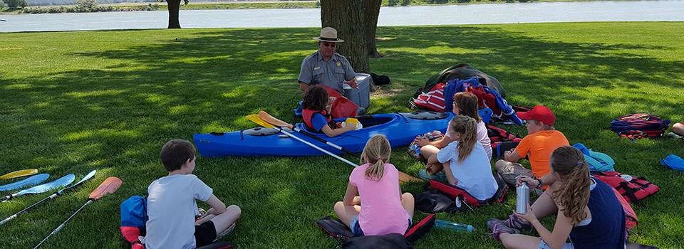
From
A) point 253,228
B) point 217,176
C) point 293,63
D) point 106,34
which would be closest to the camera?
point 253,228

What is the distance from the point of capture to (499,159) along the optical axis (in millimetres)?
5281

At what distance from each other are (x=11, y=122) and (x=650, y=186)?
793cm

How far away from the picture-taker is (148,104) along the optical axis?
26.2 feet

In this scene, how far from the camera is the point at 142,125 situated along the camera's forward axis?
21.9 feet

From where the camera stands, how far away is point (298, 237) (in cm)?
359

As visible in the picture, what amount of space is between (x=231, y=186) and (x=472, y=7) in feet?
208

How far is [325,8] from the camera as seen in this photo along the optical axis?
328 inches

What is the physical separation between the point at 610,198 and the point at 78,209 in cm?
409

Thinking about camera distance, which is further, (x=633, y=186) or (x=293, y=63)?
(x=293, y=63)

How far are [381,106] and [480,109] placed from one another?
1.77 m

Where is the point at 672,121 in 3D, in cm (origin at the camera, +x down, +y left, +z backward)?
(-4, -453, -659)

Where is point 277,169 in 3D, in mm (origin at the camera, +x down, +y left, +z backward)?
(472, 672, -5004)

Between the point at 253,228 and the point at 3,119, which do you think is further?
the point at 3,119

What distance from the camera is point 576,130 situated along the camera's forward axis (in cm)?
627

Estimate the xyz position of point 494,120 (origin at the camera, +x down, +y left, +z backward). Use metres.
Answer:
(-0.06, -2.16, -6.78)

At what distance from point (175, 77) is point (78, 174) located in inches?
241

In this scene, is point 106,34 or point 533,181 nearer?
point 533,181

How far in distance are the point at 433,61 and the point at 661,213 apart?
9663 millimetres

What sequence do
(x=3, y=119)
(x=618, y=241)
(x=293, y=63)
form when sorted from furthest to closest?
(x=293, y=63)
(x=3, y=119)
(x=618, y=241)

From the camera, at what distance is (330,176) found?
4.82 metres

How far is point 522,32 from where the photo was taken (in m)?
22.8

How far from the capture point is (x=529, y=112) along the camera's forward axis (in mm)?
4414
